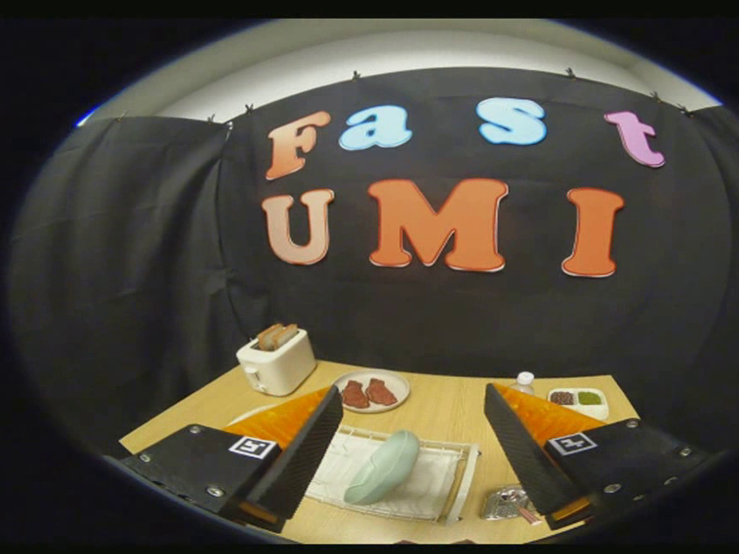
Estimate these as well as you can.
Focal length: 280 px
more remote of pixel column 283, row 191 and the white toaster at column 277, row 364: Pixel column 283, row 191.
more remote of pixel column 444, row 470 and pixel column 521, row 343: Pixel column 521, row 343.
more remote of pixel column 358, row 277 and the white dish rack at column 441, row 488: Pixel column 358, row 277.
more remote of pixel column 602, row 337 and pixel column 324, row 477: Pixel column 602, row 337.
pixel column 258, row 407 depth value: 59.1 centimeters.
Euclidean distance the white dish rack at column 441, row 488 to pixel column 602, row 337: 65.2 centimeters.
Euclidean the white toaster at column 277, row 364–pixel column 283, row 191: 64.4 centimeters.
